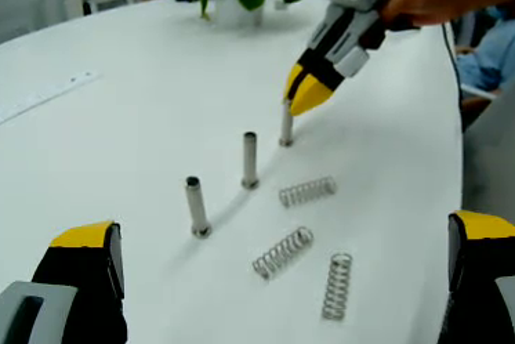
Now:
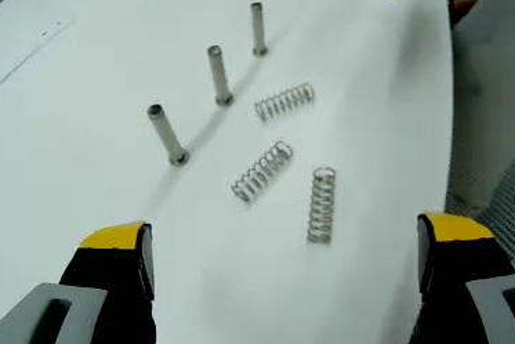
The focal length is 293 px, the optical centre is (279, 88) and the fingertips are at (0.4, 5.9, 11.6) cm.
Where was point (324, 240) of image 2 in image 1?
[337, 317]
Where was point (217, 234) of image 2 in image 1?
[234, 304]
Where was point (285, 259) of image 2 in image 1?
[300, 333]
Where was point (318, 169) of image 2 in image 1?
[335, 254]
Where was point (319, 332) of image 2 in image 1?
out of view
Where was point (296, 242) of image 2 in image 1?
[311, 318]
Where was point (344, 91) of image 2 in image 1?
[362, 187]
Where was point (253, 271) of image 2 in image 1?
[267, 340]
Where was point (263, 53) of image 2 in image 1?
[288, 144]
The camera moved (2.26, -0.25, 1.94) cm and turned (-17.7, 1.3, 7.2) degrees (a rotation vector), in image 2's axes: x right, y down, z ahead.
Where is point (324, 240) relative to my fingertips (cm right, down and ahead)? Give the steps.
Same point in image 1: (337, 317)
Lens distortion: too large to triangulate
Estimated depth ≈ 17.4 cm
Right of the camera ≈ 2.9 cm
Down from the camera ≈ 10.0 cm
Offset = (right, down, depth) - fingertips = (2.9, 10.0, 17.4) - (0.4, 5.9, 11.6) = (2.5, 4.1, 5.8) cm
If I closed now, would that point be between the fingertips? no
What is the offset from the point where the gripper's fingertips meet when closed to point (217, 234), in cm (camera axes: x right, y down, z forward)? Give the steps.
Same point in image 1: (234, 304)
Lens distortion: too large to triangulate
Estimated depth ≈ 17.9 cm
Right of the camera ≈ -4.3 cm
Down from the camera ≈ 9.9 cm
Offset = (right, down, depth) - fingertips = (-4.3, 9.9, 17.9) - (0.4, 5.9, 11.6) = (-4.7, 4.0, 6.3) cm
If I closed now, would that point be between the fingertips? no
